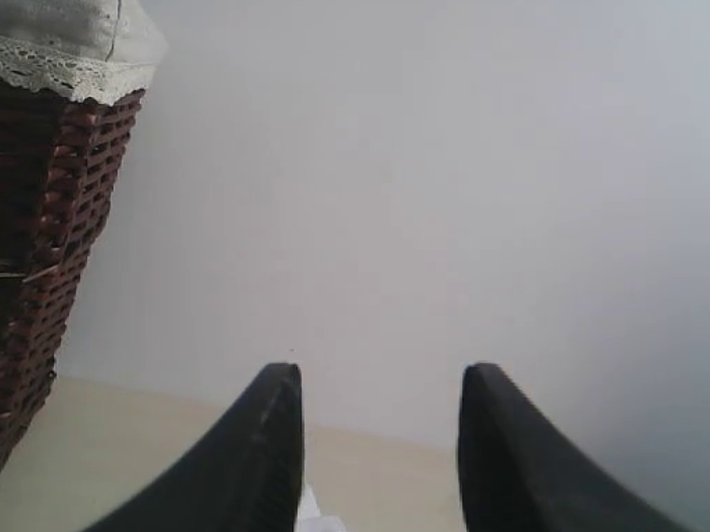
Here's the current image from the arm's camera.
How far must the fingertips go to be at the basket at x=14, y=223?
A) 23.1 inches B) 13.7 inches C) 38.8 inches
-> B
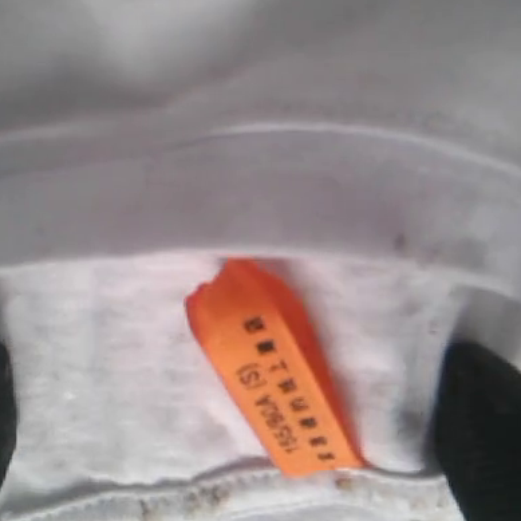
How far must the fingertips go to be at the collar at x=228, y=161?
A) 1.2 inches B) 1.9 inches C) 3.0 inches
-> B
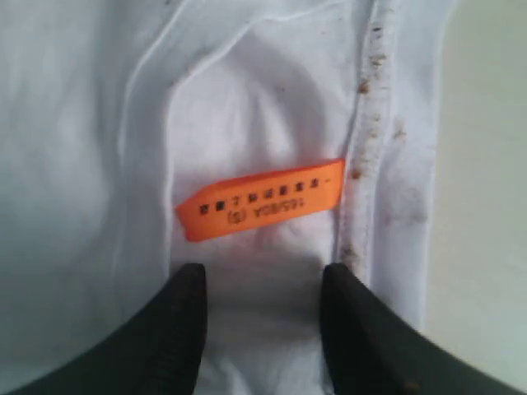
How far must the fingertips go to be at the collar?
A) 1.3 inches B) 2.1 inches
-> B
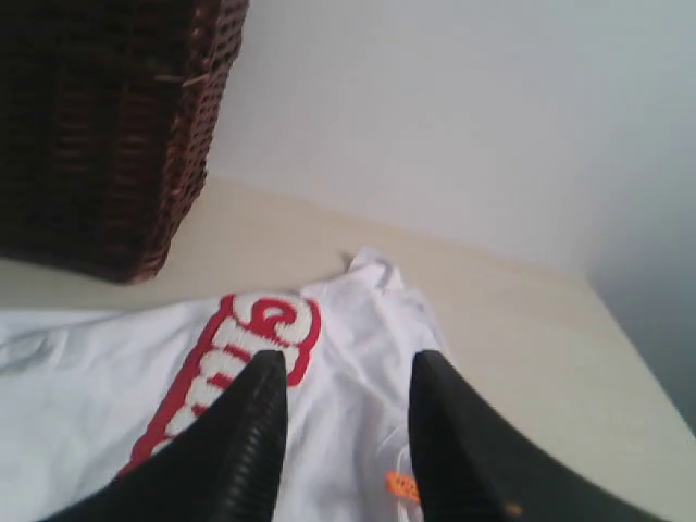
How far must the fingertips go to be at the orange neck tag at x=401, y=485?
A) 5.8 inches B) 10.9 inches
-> B
